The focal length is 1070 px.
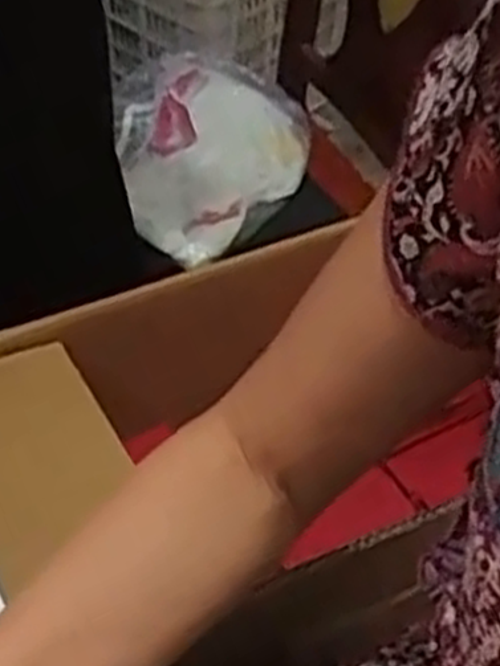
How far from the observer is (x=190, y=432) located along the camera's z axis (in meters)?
0.433

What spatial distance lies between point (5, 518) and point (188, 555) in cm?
55.0

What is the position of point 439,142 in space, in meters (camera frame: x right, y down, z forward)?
(0.057, -0.056, 0.329)

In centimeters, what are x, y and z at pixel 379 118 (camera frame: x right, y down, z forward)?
(16.0, -26.1, 135.2)

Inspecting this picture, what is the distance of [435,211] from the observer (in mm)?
330

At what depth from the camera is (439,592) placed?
36.1cm

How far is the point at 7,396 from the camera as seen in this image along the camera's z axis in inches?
35.93

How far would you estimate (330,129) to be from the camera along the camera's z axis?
6.724 ft

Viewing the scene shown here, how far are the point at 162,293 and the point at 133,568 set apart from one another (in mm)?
575

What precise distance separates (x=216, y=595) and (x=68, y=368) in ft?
1.804

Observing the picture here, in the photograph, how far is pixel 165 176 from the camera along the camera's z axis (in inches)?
49.03

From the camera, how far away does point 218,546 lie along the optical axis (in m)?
0.411

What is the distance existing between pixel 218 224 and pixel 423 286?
0.892m

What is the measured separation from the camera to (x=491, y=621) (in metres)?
0.287

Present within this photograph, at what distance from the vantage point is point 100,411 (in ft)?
3.103

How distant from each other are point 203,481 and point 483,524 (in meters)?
0.156

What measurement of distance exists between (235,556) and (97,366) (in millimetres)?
558

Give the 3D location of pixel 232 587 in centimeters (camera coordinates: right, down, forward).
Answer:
(-0.7, 10.0, 41.1)
